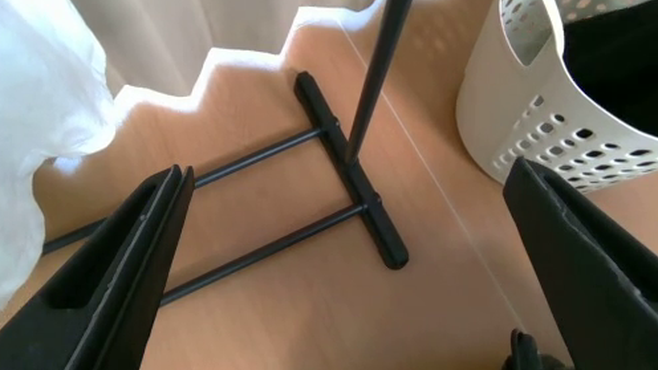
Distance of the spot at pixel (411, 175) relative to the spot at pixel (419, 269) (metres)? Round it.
roughly 0.17 metres
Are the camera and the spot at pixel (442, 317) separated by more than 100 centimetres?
no
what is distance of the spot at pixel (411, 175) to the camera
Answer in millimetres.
roughly 806 millimetres
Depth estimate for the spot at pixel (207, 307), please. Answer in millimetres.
roughly 715 millimetres
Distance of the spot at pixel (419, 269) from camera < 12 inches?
no
